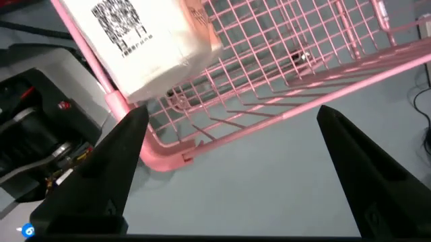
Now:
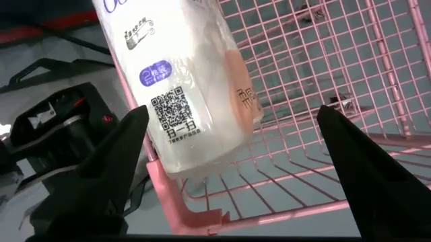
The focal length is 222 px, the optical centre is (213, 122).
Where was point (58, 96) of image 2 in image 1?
[1, 89]
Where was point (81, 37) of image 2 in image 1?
[13, 21]
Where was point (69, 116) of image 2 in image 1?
[18, 110]
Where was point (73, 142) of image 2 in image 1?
[31, 138]
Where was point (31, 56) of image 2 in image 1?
out of view
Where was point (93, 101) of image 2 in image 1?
[43, 88]
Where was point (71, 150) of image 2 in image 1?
[30, 147]
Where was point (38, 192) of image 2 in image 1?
[0, 201]
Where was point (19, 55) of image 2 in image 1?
out of view
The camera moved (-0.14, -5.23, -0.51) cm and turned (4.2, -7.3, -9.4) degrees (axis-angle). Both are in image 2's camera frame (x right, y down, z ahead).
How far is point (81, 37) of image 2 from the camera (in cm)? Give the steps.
In image 1: (13, 21)
Lens distortion: small
With the camera's turn undone = (13, 21) rotated by (-4.2, 7.3, 9.4) degrees = (79, 23)
Disparity in y = 23 − 37 = -14 px
Pixels from centre = 23 − 122 = -99 px
Depth = (focal length × move down − pixels from centre × move ahead) / disparity = (222 × (-5.23) − (-99) × (-0.51)) / (-14) = (-1161.06 − 50.49) / (-14) = -1211.55 / (-14) = 86.5 cm
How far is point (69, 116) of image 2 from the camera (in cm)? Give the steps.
In image 1: (18, 110)
Lens distortion: small
With the camera's turn undone = (18, 110) rotated by (-4.2, 7.3, 9.4) degrees = (67, 100)
Disparity in y = 100 − 116 = -16 px
Pixels from centre = 100 − 122 = -22 px
Depth = (focal length × move down − pixels from centre × move ahead) / disparity = (222 × (-5.23) − (-22) × (-0.51)) / (-16) = (-1161.06 − 11.22) / (-16) = -1172.28 / (-16) = 73.3 cm
